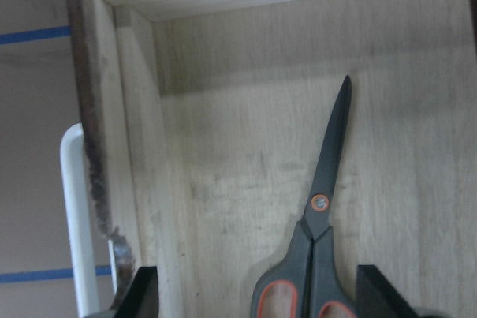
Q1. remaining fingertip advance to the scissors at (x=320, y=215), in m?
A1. 0.072

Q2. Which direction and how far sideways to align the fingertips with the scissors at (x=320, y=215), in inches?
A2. 1.9 right

